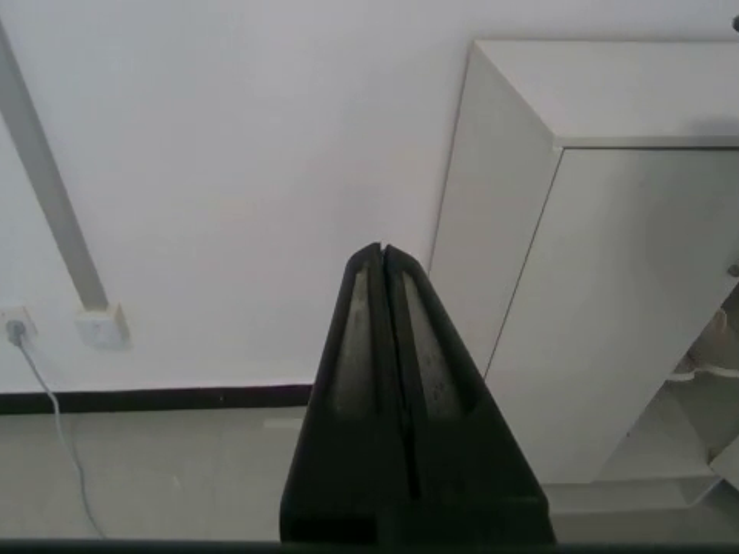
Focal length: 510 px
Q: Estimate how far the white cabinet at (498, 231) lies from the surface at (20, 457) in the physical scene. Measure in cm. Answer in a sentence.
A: The 3D distance between the surface at (20, 457) and the white cabinet at (498, 231) comes to 107.5 cm.
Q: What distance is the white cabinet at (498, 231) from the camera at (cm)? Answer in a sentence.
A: The depth of the white cabinet at (498, 231) is 59.8 cm.
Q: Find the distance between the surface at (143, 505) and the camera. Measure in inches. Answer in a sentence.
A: The surface at (143, 505) appears at a camera distance of 38.4 in.
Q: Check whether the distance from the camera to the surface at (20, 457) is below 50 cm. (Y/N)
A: N
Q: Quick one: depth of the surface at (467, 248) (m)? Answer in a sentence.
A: The z-distance from the camera to the surface at (467, 248) is 0.702 m.
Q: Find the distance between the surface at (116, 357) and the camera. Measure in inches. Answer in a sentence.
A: The z-distance from the camera to the surface at (116, 357) is 39.0 in.
